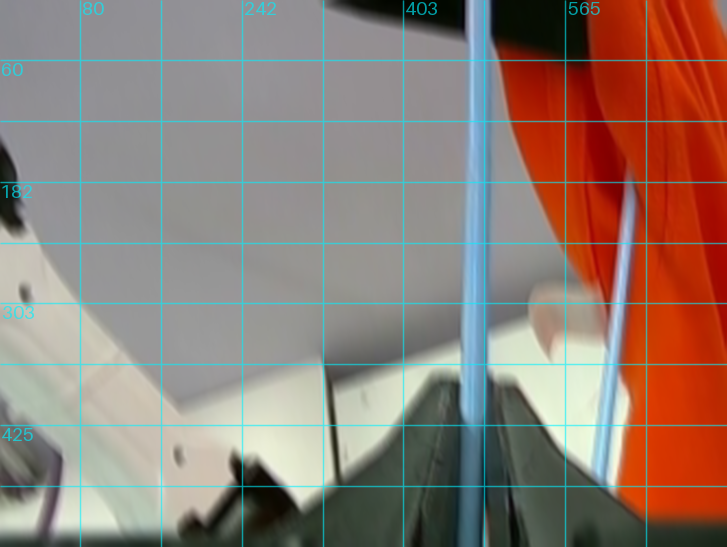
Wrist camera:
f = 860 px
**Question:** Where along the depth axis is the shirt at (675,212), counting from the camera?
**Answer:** 22.7 cm

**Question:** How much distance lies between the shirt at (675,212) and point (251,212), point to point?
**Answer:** 55.4 cm

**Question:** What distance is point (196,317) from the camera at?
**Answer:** 80.1 cm

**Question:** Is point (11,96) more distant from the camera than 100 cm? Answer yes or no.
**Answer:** No

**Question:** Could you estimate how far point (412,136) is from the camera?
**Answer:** 72.5 cm

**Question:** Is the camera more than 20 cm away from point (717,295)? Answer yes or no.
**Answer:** Yes

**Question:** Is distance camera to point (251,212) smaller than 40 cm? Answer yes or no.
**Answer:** No

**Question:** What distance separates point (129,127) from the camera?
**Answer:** 70.3 cm

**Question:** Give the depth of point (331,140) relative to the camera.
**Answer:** 72.2 cm

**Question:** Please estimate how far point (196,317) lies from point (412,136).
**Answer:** 25.7 cm

